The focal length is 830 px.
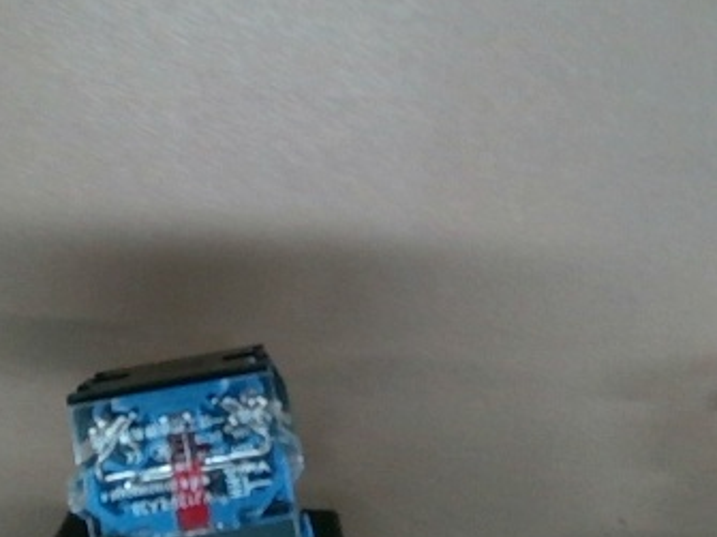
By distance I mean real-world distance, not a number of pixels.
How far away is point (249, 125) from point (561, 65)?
0.07 metres

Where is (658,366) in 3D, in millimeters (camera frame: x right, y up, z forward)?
(65, -22, 191)

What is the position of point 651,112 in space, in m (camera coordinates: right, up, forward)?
(0.061, 0.033, 0.183)

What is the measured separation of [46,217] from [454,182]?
0.286 ft

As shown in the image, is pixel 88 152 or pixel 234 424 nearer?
pixel 234 424

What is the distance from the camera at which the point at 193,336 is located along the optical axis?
0.580ft

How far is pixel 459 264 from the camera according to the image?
7.17 inches

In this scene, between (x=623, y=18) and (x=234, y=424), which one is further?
(x=623, y=18)

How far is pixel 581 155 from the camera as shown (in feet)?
0.60

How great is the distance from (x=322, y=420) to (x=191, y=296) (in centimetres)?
4.0

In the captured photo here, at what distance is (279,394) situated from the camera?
0.466ft

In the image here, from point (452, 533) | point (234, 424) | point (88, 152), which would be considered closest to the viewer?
point (234, 424)

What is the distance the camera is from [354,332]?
0.18 metres

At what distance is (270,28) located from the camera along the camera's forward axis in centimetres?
17.0

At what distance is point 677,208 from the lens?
0.19m

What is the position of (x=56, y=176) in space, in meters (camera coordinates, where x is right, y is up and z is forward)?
(-0.064, 0.019, 0.169)

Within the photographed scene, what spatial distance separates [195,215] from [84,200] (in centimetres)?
2.4

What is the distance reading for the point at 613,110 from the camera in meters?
0.18

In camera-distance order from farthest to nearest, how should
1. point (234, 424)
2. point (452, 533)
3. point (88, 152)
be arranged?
point (452, 533) > point (88, 152) > point (234, 424)

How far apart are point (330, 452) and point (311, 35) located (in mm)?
90

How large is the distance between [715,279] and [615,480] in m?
0.05

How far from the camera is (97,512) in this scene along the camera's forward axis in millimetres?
133
